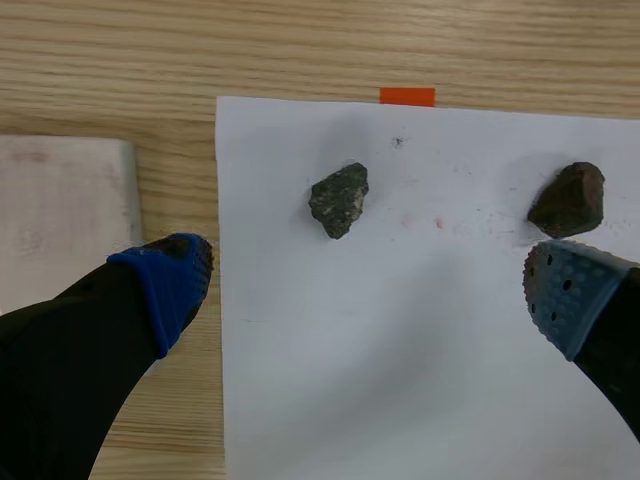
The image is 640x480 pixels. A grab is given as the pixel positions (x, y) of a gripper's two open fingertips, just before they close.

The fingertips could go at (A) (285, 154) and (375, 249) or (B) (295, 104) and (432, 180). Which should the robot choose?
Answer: A

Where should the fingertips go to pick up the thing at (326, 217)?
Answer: [[293, 159], [381, 225]]

